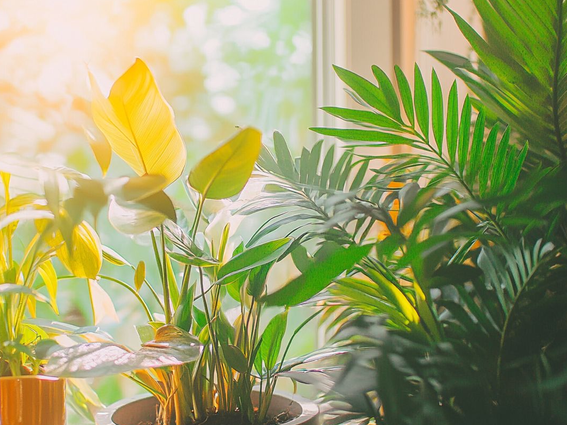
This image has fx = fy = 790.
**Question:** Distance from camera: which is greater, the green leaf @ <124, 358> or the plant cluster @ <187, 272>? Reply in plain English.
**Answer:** Between the green leaf @ <124, 358> and the plant cluster @ <187, 272>, the greater distance from the camera belongs to the plant cluster.

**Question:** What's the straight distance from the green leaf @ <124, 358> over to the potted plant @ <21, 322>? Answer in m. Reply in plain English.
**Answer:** A string stretched from the green leaf @ <124, 358> to the potted plant @ <21, 322> would measure 0.250 m.

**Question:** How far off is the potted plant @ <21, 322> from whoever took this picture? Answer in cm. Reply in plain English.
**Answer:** Looking through the camera, the potted plant @ <21, 322> is about 85.4 cm away.

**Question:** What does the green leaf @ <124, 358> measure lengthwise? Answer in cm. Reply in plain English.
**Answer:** The estimate for the length of the green leaf @ <124, 358> is 13.2 cm.

